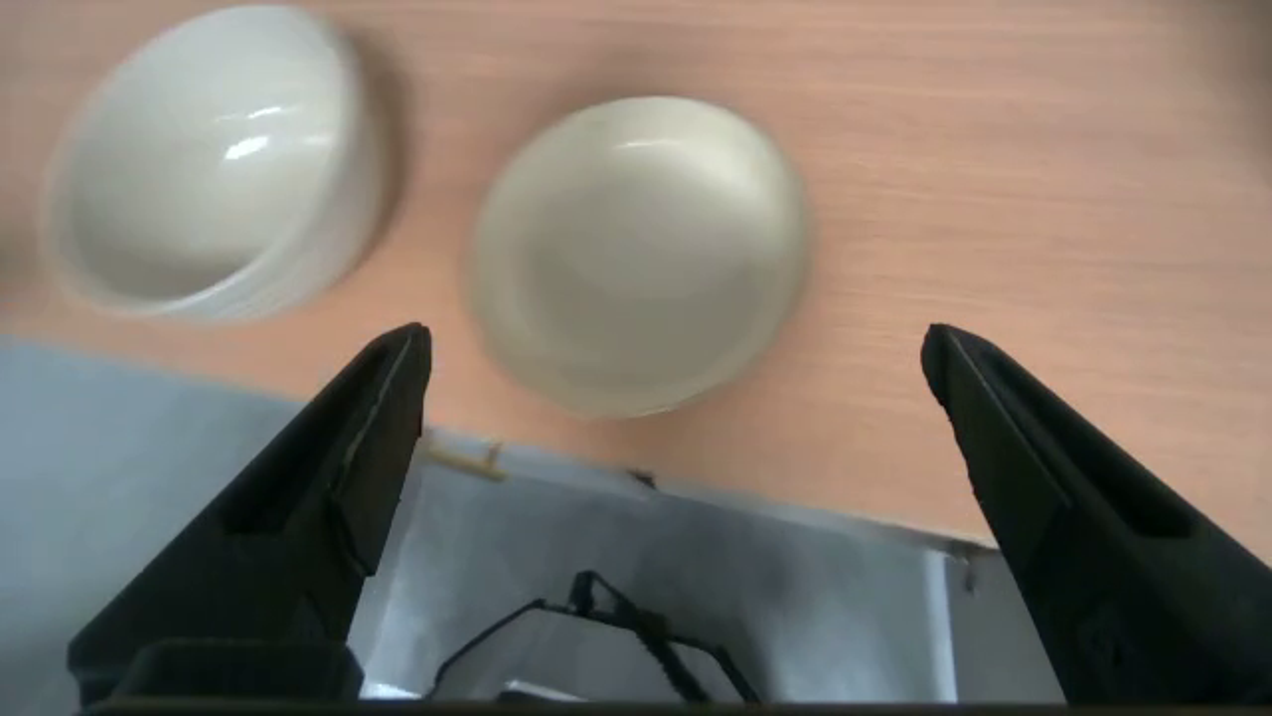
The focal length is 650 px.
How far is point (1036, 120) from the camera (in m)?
0.286
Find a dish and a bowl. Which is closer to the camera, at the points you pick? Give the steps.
Dish: pixel (636, 251), depth ≈ 29.8 cm
Bowl: pixel (209, 162), depth ≈ 33.4 cm
Comparison: 29.8 < 33.4
Closer to the camera: dish
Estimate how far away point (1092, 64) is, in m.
0.291
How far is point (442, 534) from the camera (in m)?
1.080
